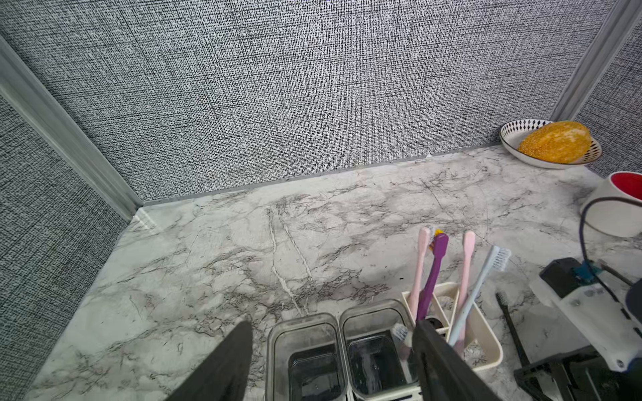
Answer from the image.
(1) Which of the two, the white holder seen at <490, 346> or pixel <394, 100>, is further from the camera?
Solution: pixel <394, 100>
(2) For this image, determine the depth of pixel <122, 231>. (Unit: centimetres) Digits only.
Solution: 50.7
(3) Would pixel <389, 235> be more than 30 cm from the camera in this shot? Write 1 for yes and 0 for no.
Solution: 1
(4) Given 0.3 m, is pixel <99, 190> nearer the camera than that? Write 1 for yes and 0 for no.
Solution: 0
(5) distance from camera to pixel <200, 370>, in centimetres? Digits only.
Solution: 6.8
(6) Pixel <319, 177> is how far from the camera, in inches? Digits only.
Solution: 22.9
